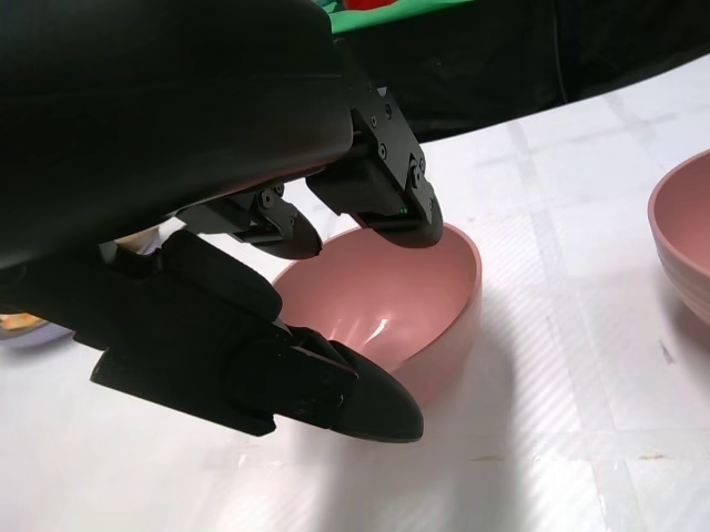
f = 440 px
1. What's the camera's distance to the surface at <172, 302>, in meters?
0.080 m
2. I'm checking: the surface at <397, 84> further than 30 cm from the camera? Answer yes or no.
yes
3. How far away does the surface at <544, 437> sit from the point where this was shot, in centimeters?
18.4 cm
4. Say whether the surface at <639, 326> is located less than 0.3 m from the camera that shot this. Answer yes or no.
yes
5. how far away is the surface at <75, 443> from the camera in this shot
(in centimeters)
27.8 cm
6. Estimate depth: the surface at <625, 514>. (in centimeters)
15.2 cm
